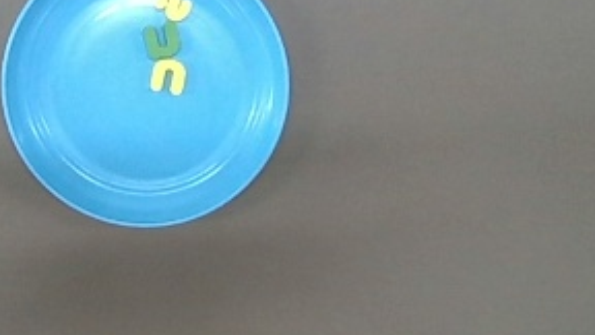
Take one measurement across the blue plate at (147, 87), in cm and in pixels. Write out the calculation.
Real span ~ 19.6 cm
Edges: (3, 85), (288, 85)
Span in the image = 288 - 3 = 285 px
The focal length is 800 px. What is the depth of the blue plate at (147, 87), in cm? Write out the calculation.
Depth = focal length * real span / span in the image = 800 * 19.6 / 285 = 55.0 cm
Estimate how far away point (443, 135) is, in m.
0.591
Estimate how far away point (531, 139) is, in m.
0.596
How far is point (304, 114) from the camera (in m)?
0.583
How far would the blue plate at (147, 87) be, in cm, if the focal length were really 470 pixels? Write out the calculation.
Depth = focal length * real span / span in the image = 470 * 19.6 / 285 = 32.3 cm
